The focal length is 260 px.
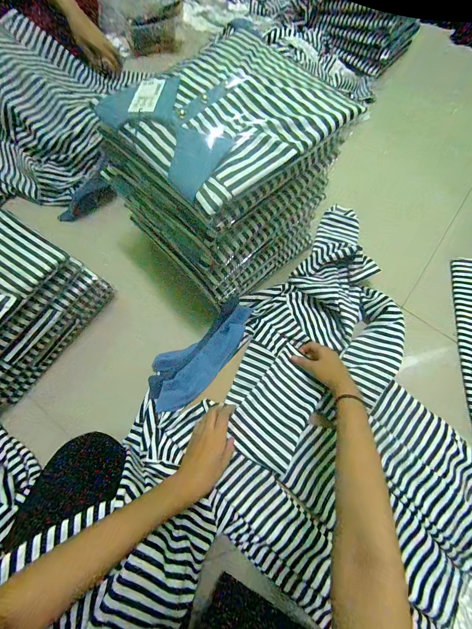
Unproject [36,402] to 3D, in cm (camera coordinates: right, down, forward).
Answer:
(-38.5, 17.0, 51.5)

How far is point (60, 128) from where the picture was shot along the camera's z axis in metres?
0.60

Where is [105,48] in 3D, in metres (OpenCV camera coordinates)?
(-0.387, -0.791, 0.774)

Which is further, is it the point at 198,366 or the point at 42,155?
the point at 42,155

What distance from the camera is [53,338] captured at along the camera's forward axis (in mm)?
476

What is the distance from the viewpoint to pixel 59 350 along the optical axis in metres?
0.51

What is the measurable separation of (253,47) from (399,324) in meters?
0.51

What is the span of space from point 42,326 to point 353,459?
1.662 ft

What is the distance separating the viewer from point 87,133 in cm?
60.5

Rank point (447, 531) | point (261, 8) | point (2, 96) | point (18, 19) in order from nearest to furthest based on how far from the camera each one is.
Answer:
1. point (447, 531)
2. point (2, 96)
3. point (18, 19)
4. point (261, 8)

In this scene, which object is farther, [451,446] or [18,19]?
[18,19]

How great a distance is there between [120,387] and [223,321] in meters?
0.32

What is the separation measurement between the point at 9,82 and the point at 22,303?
560 millimetres

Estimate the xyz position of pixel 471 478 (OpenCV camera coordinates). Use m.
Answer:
(0.385, 0.267, 0.431)

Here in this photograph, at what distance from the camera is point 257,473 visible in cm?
43.0

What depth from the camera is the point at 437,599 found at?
0.38 m

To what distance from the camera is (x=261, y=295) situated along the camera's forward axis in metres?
0.53

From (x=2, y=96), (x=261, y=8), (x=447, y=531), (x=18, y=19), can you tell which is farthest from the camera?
(x=261, y=8)

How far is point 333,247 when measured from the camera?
574mm

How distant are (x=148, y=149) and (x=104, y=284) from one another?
0.27 m

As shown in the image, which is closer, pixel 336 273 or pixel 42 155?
pixel 336 273

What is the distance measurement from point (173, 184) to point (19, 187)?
1.870 feet

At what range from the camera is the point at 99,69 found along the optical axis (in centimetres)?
77.7
